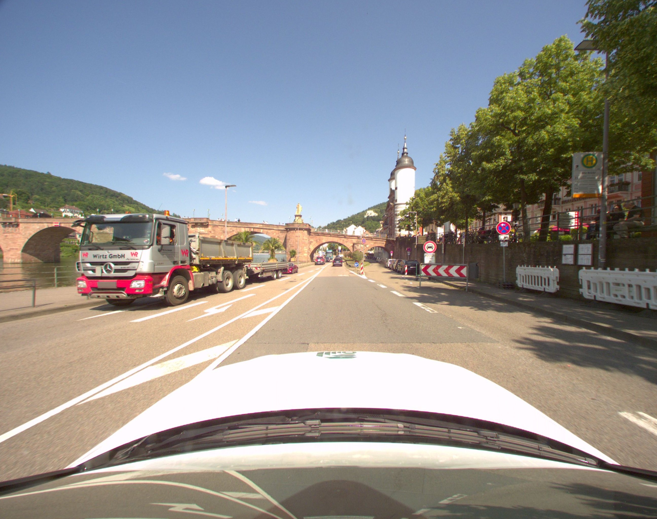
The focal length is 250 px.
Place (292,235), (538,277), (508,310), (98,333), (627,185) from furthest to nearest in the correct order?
(292,235) → (627,185) → (538,277) → (508,310) → (98,333)

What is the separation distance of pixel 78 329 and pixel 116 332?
149 centimetres

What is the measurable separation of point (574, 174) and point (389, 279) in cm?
1145

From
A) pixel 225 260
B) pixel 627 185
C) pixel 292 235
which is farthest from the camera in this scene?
pixel 292 235

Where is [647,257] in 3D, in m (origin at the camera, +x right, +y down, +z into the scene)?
(7.64, -0.02, 5.98)

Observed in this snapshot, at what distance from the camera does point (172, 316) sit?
22.7ft

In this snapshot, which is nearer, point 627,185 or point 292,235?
point 627,185

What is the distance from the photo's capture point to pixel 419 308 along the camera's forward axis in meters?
7.38

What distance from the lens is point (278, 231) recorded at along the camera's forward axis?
2590 inches

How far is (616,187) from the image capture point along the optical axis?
32.9m

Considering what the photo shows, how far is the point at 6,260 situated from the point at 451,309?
114m

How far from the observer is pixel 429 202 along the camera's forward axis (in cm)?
2029

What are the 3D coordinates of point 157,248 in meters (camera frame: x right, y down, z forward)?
(-5.48, -0.30, 7.69)

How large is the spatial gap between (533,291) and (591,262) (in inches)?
110

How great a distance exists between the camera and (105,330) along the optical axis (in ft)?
18.5

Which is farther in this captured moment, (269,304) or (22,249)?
(22,249)

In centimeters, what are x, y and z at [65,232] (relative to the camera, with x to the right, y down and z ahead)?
(-8149, -775, 7483)

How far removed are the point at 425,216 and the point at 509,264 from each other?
2618 cm

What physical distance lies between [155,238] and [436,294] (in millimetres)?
10426

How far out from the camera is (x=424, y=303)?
8.22 m

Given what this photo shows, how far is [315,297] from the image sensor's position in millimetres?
9897

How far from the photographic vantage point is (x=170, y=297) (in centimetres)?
829

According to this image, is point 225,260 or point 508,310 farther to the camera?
point 225,260
